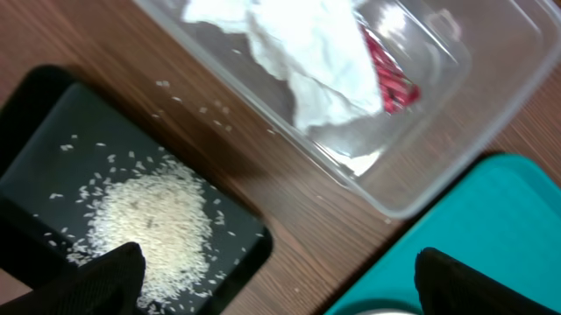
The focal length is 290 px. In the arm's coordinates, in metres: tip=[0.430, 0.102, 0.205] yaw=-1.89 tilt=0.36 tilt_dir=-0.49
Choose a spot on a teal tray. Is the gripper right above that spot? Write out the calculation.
Teal tray: pixel (492, 224)
Where the gripper would land: (267, 170)
Offset right in the image ≈ 0.255 m
Offset up in the image ≈ -0.061 m
Image right, in the arm's axes = (cos(yaw), sin(yaw)) = (cos(-1.89), sin(-1.89)) = (-0.314, -0.949)
Image up, in the arm's axes = (-sin(yaw), cos(yaw)) = (0.949, -0.314)
Move = offset right × image right + offset up × image up = 0.255 × (-0.314, -0.949) + (-0.061) × (0.949, -0.314) = (-0.138, -0.223) m
New position = tip + move = (0.430, 0.102) + (-0.138, -0.223) = (0.292, -0.121) m
Length of the move = √((-0.138)² + (-0.223)²) = 0.262 m
Lined up (within 0.02 m)? 0.262 ≥ 0.02, so no
